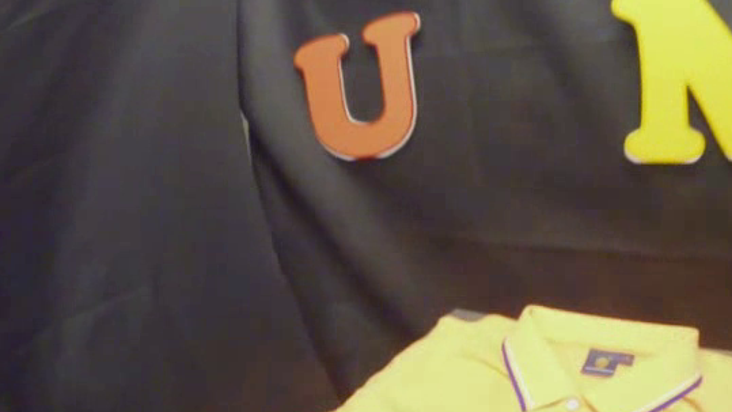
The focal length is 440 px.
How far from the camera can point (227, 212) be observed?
117.2cm

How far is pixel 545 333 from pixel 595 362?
0.07 m

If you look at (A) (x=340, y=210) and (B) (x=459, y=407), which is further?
(A) (x=340, y=210)

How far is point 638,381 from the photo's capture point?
0.29 meters

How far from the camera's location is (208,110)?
3.725 ft

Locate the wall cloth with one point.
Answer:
[112,223]

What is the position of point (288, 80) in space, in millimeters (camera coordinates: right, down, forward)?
(-230, -377, 1146)

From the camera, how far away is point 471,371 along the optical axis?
0.40 m

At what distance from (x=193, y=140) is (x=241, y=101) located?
18.7cm

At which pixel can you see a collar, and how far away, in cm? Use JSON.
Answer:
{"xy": [600, 373], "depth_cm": 32.8}

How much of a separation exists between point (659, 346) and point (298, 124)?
1008mm

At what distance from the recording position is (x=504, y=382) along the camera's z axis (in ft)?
1.20

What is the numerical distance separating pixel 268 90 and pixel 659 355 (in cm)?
112.2

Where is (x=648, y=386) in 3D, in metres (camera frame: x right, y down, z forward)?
(0.227, 0.172, 0.285)

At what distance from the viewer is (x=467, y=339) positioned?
458 mm

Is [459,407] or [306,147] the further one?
[306,147]

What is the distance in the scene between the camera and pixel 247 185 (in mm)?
1209

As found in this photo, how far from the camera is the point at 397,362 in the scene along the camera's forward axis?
0.46 meters
